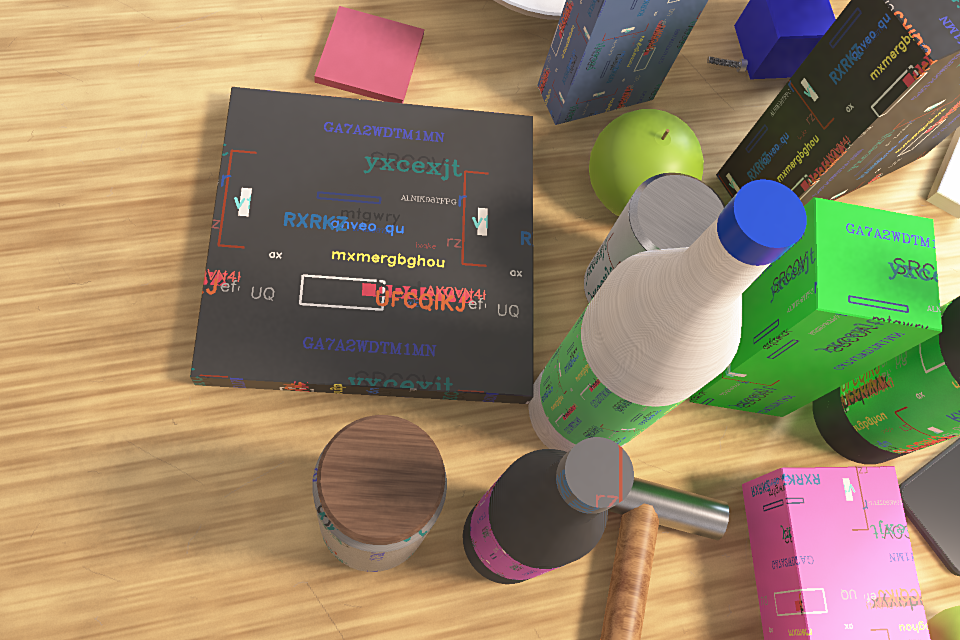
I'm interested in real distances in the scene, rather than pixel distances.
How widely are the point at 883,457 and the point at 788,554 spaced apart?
0.396ft

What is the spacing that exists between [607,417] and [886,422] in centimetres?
20.4

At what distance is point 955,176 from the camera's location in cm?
72.3

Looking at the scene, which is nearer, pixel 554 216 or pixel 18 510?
pixel 18 510

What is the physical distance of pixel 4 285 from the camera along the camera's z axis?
597 millimetres

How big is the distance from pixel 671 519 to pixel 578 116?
0.323 meters

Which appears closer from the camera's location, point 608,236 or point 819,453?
point 608,236

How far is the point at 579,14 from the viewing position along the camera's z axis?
23.92 inches

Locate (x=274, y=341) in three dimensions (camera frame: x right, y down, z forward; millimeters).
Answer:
(-137, 14, 587)

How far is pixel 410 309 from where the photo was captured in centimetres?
60.9

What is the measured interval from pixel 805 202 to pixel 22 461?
574 mm

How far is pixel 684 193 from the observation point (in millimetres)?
554

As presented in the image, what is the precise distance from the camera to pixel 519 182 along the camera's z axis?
65.7 cm

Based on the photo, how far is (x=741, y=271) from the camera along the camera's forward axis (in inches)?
14.26

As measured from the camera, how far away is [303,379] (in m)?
0.581

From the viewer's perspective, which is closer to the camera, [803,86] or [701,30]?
[803,86]

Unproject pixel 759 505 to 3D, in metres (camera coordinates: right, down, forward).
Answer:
(0.189, 0.125, 0.593)
